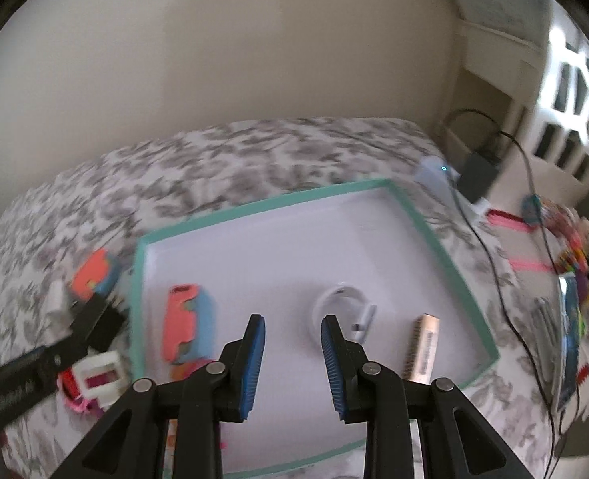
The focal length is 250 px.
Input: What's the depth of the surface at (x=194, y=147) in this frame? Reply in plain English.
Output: The surface at (x=194, y=147) sits 38.3 centimeters from the camera.
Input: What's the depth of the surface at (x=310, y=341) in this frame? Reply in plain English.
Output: The surface at (x=310, y=341) sits 18.8 centimeters from the camera.
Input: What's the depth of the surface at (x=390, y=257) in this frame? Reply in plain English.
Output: The surface at (x=390, y=257) sits 23.7 centimeters from the camera.
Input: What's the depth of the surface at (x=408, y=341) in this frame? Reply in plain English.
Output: The surface at (x=408, y=341) sits 18.3 centimeters from the camera.
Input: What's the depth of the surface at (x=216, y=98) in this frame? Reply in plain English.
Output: The surface at (x=216, y=98) sits 42.3 centimeters from the camera.
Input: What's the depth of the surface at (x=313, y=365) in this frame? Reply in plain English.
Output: The surface at (x=313, y=365) sits 17.5 centimeters from the camera.
